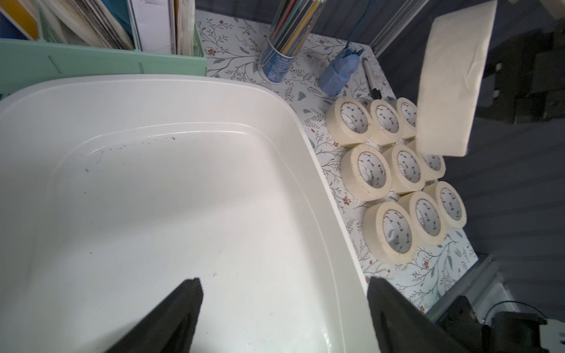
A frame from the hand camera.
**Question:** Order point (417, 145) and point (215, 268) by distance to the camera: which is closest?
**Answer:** point (417, 145)

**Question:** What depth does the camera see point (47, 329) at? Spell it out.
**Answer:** twenty centimetres

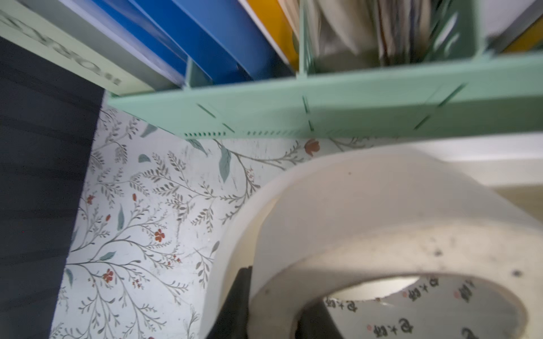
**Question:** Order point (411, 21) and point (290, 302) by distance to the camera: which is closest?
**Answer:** point (290, 302)

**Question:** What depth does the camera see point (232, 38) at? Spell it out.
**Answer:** twelve centimetres

